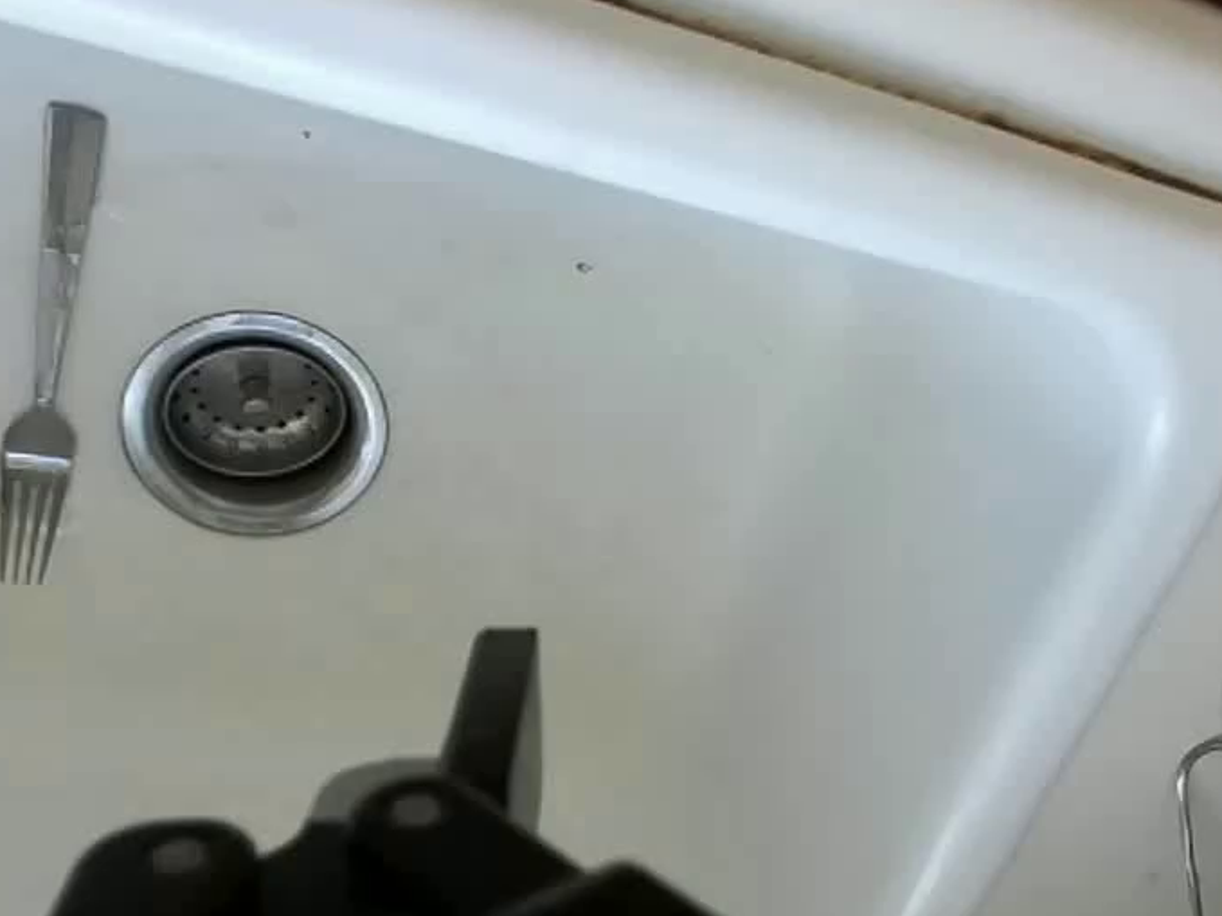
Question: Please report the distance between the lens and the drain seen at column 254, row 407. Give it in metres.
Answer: It's 0.593 m away.

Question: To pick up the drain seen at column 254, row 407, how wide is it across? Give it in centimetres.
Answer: It measures about 11.3 cm.

